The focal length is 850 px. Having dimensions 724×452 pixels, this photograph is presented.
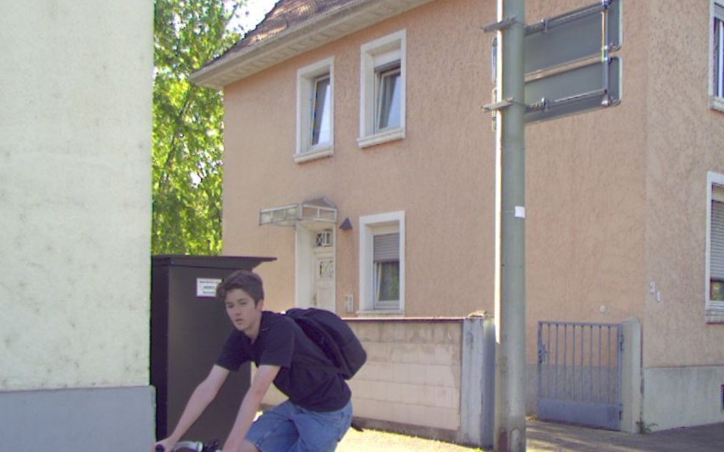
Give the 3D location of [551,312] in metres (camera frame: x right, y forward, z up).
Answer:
(2.99, 13.32, -1.31)

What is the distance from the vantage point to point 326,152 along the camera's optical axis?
1804cm

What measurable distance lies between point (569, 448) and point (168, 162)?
21348mm

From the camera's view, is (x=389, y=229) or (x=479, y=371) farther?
(x=389, y=229)

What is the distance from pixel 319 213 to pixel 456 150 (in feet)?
12.7

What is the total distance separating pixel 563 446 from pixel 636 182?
4.23 metres

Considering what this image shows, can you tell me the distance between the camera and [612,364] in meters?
12.3

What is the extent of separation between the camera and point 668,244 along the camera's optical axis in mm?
12499

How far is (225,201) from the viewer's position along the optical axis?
2116 cm

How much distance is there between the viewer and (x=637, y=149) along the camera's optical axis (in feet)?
40.8

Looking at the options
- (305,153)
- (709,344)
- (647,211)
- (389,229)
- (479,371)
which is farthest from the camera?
(305,153)

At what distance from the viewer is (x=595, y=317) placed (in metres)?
12.7

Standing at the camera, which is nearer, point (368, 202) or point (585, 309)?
point (585, 309)

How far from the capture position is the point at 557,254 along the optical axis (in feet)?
43.8

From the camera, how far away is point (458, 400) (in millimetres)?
10028

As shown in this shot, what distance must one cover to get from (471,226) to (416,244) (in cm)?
135

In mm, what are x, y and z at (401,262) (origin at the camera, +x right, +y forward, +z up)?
(744, 15986, -681)

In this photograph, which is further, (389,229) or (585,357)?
(389,229)

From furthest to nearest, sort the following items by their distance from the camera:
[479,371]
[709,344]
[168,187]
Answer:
[168,187], [709,344], [479,371]

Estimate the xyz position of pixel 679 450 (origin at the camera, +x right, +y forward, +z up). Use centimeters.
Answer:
(392, 1026, -266)

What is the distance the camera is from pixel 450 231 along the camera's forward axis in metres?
15.1

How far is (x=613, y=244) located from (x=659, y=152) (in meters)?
1.41

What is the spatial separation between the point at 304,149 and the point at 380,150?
239 cm
